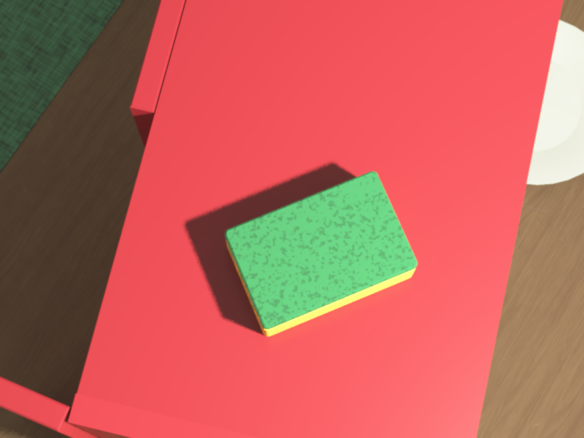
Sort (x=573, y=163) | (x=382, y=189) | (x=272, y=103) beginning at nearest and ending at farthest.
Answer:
1. (x=382, y=189)
2. (x=272, y=103)
3. (x=573, y=163)

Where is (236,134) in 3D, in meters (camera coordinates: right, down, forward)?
(-0.031, -0.047, 0.693)

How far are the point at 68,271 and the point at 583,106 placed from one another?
23.27 inches

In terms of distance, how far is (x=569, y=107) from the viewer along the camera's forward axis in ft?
4.488

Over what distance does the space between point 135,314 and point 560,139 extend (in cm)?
80.0

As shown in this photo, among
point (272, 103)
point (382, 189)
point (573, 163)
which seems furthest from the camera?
point (573, 163)

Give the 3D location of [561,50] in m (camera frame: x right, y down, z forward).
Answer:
(0.300, -0.187, 1.378)

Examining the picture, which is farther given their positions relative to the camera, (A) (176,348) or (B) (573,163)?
(B) (573,163)

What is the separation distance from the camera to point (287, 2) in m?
0.712

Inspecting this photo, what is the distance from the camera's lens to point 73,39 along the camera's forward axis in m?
2.154

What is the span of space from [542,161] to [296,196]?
717 millimetres

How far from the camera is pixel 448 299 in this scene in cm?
67.1

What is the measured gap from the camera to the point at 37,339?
4.285 ft

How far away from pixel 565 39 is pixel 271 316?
0.841 metres

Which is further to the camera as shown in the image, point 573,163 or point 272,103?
point 573,163

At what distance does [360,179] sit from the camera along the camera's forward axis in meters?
0.655

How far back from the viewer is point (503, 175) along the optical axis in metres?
0.688

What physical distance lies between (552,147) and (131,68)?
47.4cm

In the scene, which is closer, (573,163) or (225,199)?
(225,199)

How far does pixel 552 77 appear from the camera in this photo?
137.6 centimetres

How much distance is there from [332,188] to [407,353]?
0.320ft

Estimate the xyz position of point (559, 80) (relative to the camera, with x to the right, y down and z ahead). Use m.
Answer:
(0.297, -0.154, 1.375)

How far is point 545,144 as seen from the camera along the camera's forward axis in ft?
4.453
